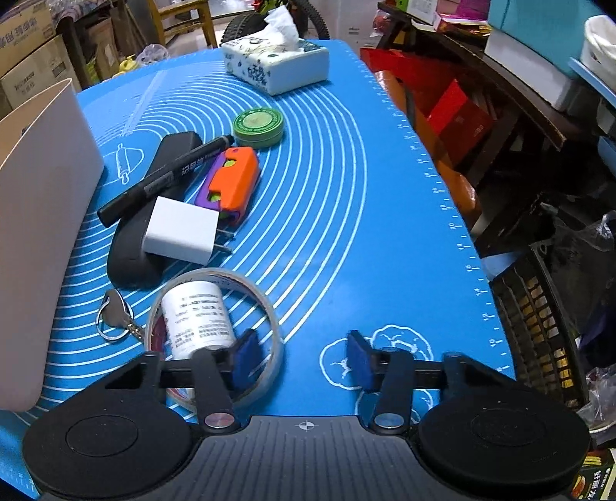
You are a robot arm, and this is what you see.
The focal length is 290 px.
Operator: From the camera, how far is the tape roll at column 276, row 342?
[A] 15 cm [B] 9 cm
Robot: [A]
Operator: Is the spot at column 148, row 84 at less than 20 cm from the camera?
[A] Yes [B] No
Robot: [B]
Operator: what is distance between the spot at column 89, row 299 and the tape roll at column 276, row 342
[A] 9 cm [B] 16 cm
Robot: [B]
